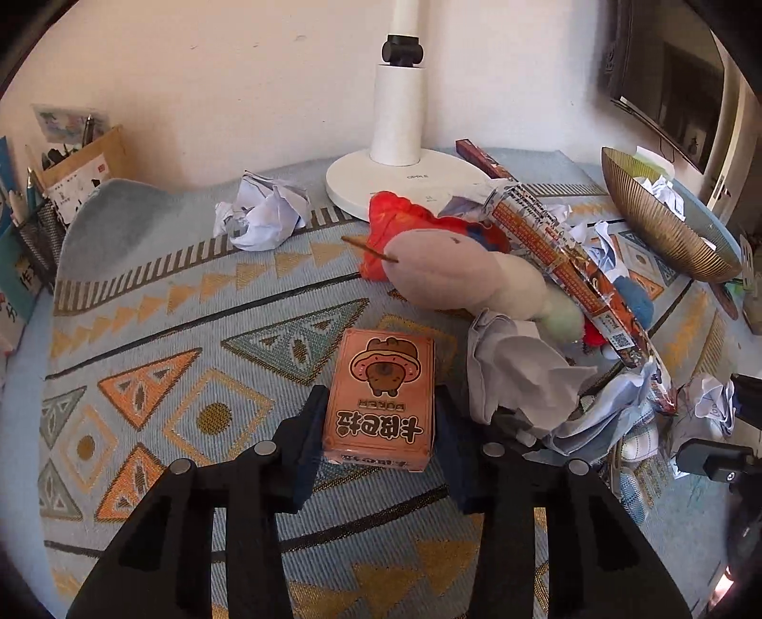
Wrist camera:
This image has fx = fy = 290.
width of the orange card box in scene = 3.8 cm.
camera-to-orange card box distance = 10.0 cm.
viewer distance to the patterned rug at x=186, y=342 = 14.2 cm.
